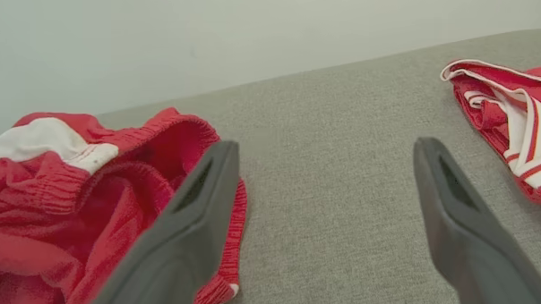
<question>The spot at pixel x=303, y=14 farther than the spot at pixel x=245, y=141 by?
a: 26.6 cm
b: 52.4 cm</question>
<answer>a</answer>
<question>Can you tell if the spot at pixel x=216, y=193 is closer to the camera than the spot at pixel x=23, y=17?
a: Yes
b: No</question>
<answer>a</answer>
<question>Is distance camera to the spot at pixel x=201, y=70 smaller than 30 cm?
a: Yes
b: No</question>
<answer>b</answer>
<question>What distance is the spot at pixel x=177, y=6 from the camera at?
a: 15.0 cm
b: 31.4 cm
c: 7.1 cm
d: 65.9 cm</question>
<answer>d</answer>
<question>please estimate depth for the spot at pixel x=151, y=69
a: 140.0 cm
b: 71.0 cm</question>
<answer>b</answer>
